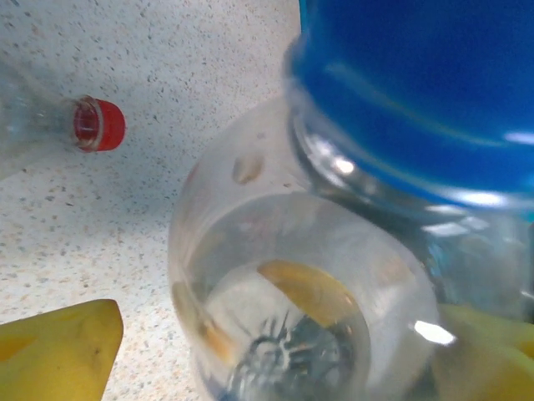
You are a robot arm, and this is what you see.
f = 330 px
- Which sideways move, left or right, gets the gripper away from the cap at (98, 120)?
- Right
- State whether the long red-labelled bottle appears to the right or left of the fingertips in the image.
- Left
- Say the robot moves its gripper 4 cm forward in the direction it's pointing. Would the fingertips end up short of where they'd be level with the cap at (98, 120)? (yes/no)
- Yes
